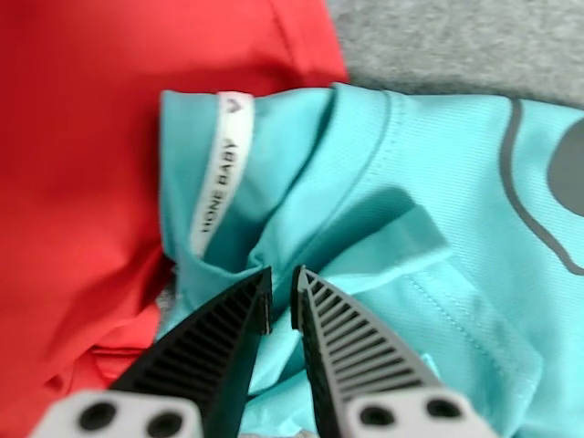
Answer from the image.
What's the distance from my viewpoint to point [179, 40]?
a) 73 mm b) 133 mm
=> b
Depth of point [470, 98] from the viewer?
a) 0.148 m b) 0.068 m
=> a
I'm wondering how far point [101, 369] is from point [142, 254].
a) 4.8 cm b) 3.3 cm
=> a
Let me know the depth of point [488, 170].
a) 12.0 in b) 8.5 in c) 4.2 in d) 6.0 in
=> d
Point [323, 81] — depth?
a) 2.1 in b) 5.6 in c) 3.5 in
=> b
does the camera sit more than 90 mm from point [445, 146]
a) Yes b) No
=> a
